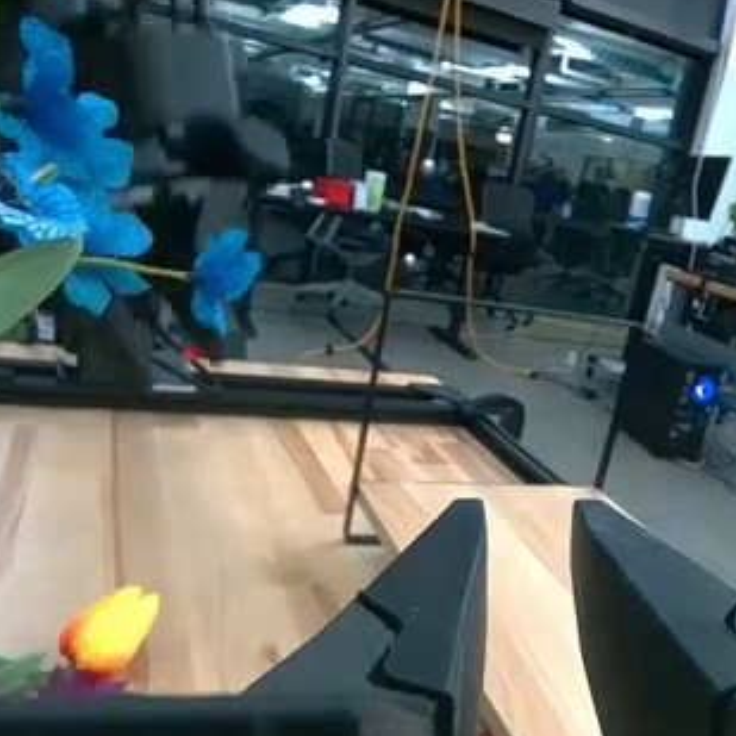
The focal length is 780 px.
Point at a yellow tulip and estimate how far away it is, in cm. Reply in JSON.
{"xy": [108, 630], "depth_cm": 34.7}
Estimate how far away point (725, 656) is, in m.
0.063
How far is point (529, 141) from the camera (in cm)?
520.1
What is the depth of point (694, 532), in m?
2.813
